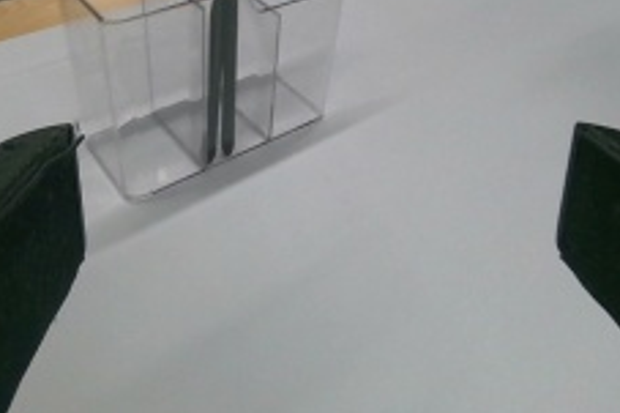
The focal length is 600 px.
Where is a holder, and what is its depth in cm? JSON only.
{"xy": [159, 23], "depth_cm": 23.8}
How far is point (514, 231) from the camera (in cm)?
28.7
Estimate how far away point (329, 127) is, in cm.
34.3
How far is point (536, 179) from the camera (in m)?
0.317
